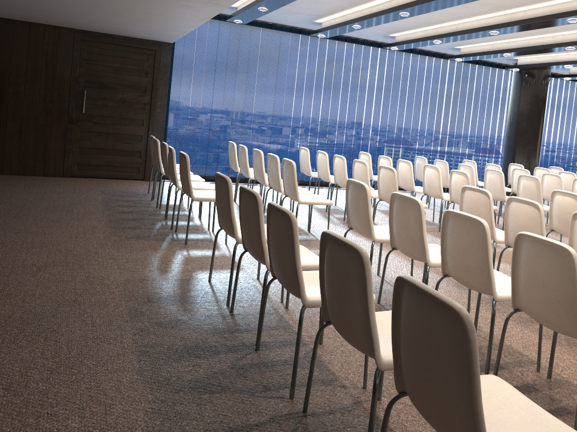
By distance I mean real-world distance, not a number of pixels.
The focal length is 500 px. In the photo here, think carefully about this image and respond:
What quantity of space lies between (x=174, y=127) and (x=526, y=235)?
7.40 meters

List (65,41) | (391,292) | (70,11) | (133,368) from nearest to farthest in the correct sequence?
(133,368) < (391,292) < (70,11) < (65,41)

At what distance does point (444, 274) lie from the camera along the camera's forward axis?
3.31 meters

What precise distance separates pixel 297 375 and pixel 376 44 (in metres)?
8.77

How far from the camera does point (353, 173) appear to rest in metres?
6.79

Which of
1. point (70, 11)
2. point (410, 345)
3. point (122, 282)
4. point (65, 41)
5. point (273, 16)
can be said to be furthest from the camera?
point (273, 16)

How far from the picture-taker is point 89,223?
549 centimetres

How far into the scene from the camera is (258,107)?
9487 millimetres

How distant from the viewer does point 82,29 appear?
7.86 m

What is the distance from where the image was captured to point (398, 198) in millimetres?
3639

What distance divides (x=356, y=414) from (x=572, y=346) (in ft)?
6.33

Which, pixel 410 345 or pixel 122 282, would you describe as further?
pixel 122 282

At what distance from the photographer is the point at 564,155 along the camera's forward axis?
12839 mm

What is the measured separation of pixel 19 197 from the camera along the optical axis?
21.1 feet

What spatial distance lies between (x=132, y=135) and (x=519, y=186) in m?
6.25

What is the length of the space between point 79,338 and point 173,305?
27.9 inches

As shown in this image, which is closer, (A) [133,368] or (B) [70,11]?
(A) [133,368]

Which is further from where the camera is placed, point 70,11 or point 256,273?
point 70,11

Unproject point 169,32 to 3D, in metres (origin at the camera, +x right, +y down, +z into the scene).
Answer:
(-1.80, -2.75, 7.18)

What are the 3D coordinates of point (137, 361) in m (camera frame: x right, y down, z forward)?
(-0.79, 0.75, 2.77)

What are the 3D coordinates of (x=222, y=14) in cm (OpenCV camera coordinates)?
(-123, -375, 890)

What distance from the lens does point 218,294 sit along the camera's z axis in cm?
383

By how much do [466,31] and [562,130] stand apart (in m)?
6.84
